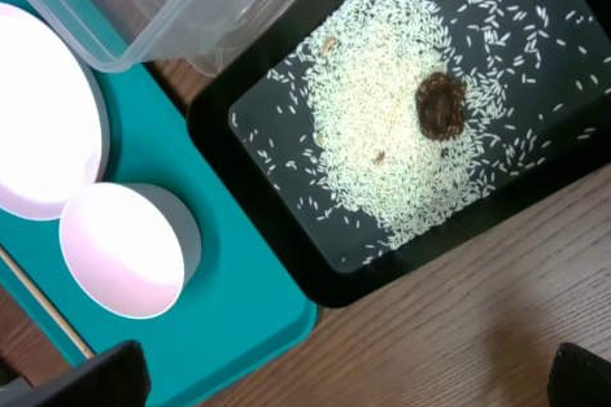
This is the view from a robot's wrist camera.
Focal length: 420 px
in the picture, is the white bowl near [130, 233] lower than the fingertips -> no
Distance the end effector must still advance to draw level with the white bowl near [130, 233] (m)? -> 0.267
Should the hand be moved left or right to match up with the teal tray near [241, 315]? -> left
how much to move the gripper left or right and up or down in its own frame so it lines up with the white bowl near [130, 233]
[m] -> left by 0.200; down by 0.107
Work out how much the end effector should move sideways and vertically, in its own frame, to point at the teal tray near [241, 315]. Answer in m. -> left by 0.099; down by 0.180
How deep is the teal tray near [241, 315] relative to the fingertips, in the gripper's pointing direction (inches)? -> 9.6
